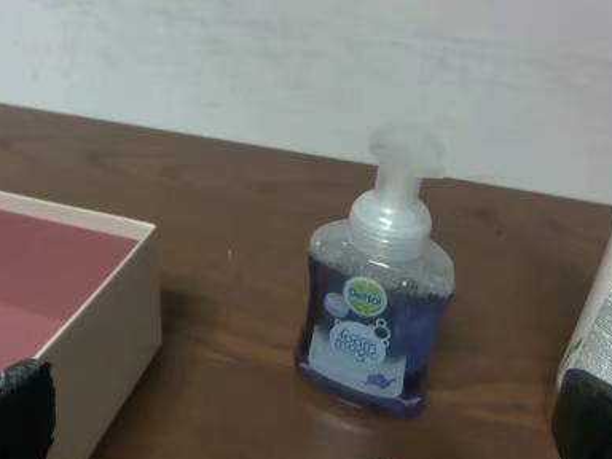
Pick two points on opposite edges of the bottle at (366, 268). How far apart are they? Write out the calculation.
True span ~ 7.4 cm
Edges: (310, 261), (453, 279)
Apparent span = sqrt((453 - 310)**2 + (279 - 261)**2) = 144 px
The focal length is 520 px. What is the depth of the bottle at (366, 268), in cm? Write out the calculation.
Depth = focal length * true span / apparent span = 520 * 7.4 / 144 = 26.7 cm
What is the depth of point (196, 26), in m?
0.58
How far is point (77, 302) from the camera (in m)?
0.33
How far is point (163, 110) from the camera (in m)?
0.64
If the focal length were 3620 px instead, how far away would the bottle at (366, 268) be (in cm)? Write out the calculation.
Depth = focal length * true span / apparent span = 3620 * 7.4 / 144 = 186.0 cm
